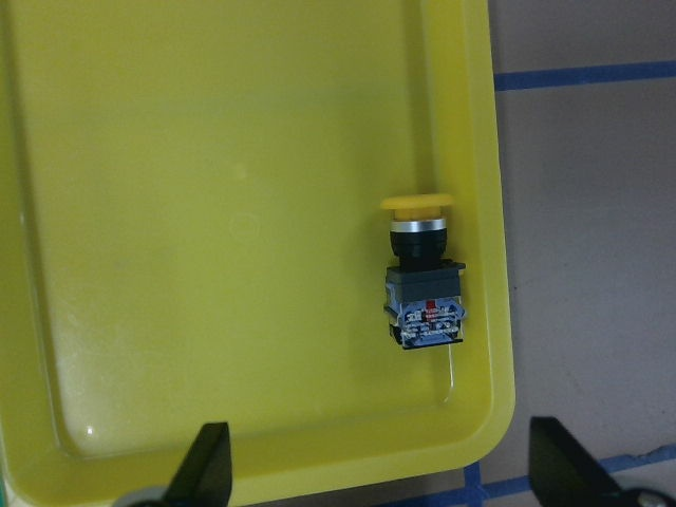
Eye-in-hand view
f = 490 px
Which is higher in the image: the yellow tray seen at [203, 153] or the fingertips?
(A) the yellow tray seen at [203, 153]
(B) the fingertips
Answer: A
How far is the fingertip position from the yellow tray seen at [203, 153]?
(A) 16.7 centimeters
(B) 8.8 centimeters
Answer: A
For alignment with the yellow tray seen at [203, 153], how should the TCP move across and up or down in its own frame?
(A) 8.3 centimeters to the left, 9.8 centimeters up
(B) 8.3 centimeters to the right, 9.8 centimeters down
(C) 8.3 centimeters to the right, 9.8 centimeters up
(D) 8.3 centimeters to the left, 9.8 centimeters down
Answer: A
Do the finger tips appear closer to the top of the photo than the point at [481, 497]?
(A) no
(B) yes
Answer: B
